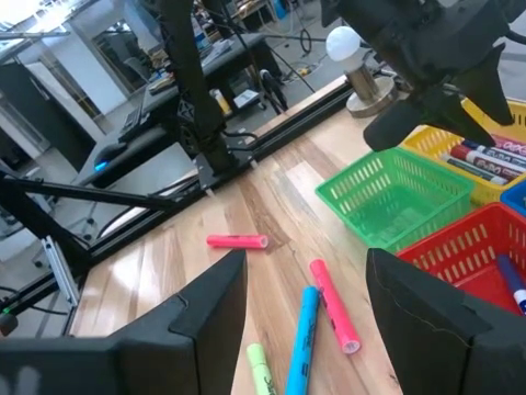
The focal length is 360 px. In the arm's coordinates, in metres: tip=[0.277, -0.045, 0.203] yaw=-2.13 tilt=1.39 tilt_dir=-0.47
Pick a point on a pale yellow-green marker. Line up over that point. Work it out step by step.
Pale yellow-green marker: pixel (255, 351)
Where the gripper would land: below the image
Error right in the image ~ -0.130 m
Error up in the image ~ 0.137 m
Image right, in the arm's axes = (cos(yaw), sin(yaw)) = (cos(-2.13), sin(-2.13)) = (-0.531, -0.848)
Image up, in the arm's axes = (-sin(yaw), cos(yaw)) = (0.848, -0.531)
Move = error right * image right + error up * image up = -0.130 * (-0.531, -0.848) + 0.137 * (0.848, -0.531) = (0.185, 0.037) m
Goal = tip + move = (0.277, -0.045) + (0.185, 0.037) = (0.462, -0.008) m
Distance to move = sqrt(0.185**2 + 0.037**2) = 0.189 m
Lined up to begin with (within 0.02 m)? 0.189 >= 0.02, so no
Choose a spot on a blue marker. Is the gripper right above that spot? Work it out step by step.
Blue marker: pixel (299, 369)
Where the gripper would land: below the image
Error right in the image ~ -0.085 m
Error up in the image ~ 0.105 m
Image right, in the arm's axes = (cos(yaw), sin(yaw)) = (cos(-2.13), sin(-2.13)) = (-0.531, -0.848)
Image up, in the arm's axes = (-sin(yaw), cos(yaw)) = (0.848, -0.531)
Move = error right * image right + error up * image up = -0.085 * (-0.531, -0.848) + 0.105 * (0.848, -0.531) = (0.134, 0.016) m
Goal = tip + move = (0.277, -0.045) + (0.134, 0.016) = (0.411, -0.029) m
Distance to move = sqrt(0.134**2 + 0.016**2) = 0.135 m
Lined up (within 0.02 m)? 0.135 >= 0.02, so no
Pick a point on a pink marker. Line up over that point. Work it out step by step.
Pink marker: pixel (345, 334)
Where the gripper would land: below the image
Error right in the image ~ -0.036 m
Error up in the image ~ 0.124 m
Image right, in the arm's axes = (cos(yaw), sin(yaw)) = (cos(-2.13), sin(-2.13)) = (-0.531, -0.848)
Image up, in the arm's axes = (-sin(yaw), cos(yaw)) = (0.848, -0.531)
Move = error right * image right + error up * image up = -0.036 * (-0.531, -0.848) + 0.124 * (0.848, -0.531) = (0.124, -0.035) m
Goal = tip + move = (0.277, -0.045) + (0.124, -0.035) = (0.401, -0.080) m
Distance to move = sqrt(0.124**2 + (-0.035)**2) = 0.129 m
Lined up to begin with (within 0.02 m)? 0.129 >= 0.02, so no
